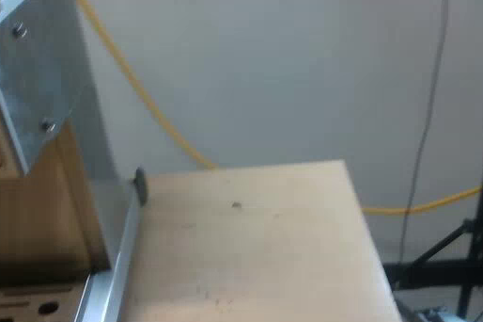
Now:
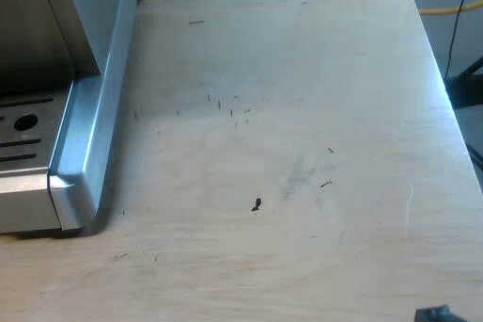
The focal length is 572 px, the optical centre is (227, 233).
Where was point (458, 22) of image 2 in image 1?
[406, 220]
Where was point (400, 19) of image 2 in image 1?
[353, 232]
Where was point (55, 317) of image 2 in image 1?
out of view
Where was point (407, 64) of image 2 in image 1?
[359, 269]
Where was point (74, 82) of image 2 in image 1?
[90, 275]
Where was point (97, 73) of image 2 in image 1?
[109, 268]
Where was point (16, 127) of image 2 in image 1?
[39, 312]
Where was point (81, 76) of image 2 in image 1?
[96, 270]
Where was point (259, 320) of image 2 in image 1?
out of view
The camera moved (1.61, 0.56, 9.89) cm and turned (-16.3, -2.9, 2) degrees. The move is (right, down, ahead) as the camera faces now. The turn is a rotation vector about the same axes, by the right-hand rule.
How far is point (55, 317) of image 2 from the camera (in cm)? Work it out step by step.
Match in image 1: out of view, so can't triangulate
Depth ~ 40.2 cm
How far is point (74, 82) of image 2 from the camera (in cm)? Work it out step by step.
Match in image 1: (90, 275)
Lens distortion: small
With the camera's turn undone = (90, 275) rotated by (16.3, 2.9, -2) degrees = (117, 115)
Parallax in x = 117 - 74 = 43 px
Pixels from centre = 117 - 227 = -110 px
Depth = (focal length * move right - pixels from centre * move ahead) / parallax = (572 * 1.61 - (-110) * 9.89) / 43 = (920.92 - (-1087.9)) / 43 = 2008.82 / 43 = 46.7 cm
